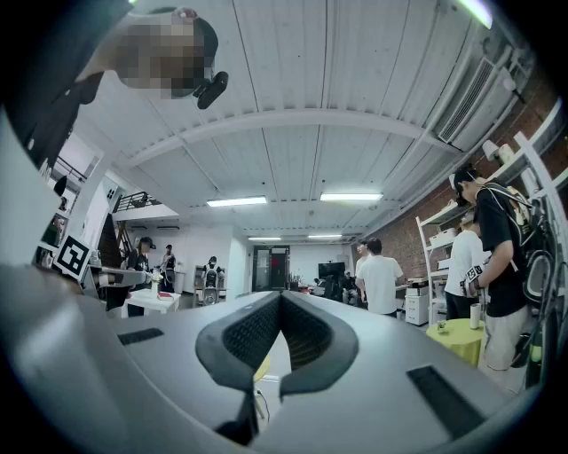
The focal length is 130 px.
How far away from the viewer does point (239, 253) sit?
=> Around 5.1 m.
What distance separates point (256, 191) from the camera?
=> Around 3.0 m.
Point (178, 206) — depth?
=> Around 3.3 m.
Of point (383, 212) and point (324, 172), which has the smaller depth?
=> Point (324, 172).
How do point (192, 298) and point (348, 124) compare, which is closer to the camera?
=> Point (348, 124).
